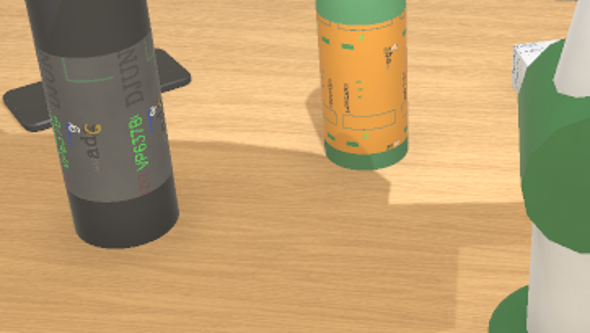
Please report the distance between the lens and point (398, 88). 33.3 inches.
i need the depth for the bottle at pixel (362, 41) 32.0 inches.
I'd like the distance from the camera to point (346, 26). 31.9 inches.
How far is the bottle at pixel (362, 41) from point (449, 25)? 11.3 inches.
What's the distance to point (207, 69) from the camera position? 40.6 inches.
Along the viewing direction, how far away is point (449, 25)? 42.4 inches.
